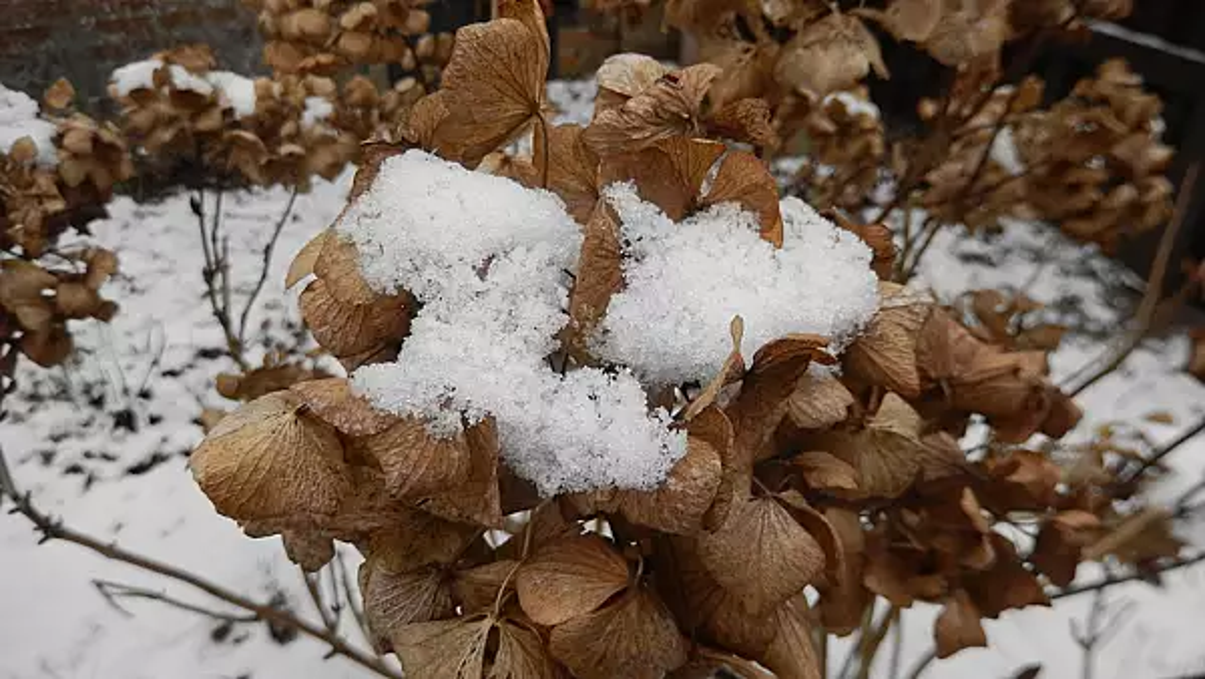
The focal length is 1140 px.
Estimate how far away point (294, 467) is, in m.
0.182
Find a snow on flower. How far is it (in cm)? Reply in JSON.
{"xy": [728, 286], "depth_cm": 20.5}
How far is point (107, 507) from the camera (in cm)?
64.2
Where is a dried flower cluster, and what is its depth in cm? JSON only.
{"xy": [229, 121], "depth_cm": 44.7}
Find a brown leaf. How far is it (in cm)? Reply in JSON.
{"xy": [272, 463], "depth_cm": 18.1}
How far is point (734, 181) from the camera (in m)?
0.205
